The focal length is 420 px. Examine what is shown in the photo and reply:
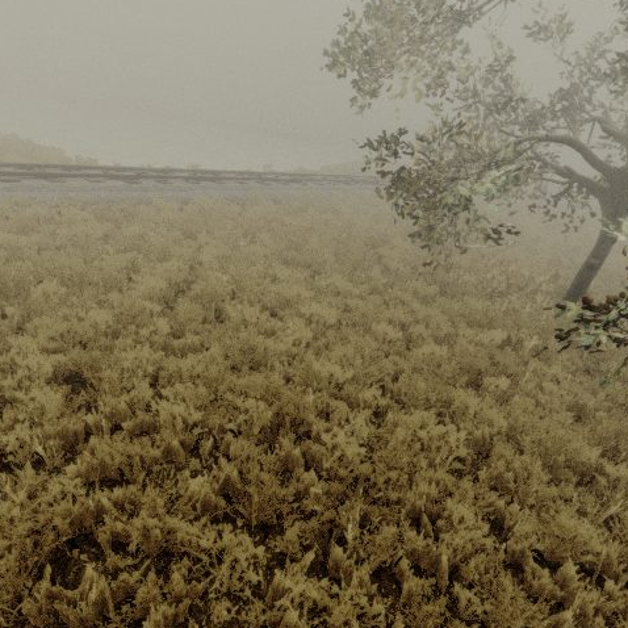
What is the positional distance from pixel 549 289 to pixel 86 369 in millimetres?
11145

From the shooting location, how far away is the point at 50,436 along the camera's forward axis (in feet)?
15.6

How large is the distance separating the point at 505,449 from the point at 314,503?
2.47 metres

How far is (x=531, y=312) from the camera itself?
1015cm

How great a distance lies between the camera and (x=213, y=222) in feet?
41.5

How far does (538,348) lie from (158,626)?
820 centimetres

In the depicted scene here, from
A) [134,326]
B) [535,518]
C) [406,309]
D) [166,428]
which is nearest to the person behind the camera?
[535,518]

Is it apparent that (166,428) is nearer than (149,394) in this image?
Yes

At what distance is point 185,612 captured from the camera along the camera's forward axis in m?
3.30

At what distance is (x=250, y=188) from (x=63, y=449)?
15.5 meters

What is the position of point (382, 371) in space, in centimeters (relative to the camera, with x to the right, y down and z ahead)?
(120, 99, 715)

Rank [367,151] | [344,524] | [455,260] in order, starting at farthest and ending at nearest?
[367,151] → [455,260] → [344,524]

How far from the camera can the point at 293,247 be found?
1161cm

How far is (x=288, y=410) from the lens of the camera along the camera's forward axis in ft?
16.5

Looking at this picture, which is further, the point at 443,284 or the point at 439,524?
the point at 443,284

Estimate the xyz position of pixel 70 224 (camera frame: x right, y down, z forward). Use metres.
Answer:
(-6.04, -2.23, 10.85)

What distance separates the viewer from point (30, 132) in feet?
111

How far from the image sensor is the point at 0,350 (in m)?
6.22

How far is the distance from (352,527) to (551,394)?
4606 mm

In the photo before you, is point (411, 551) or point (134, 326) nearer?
point (411, 551)
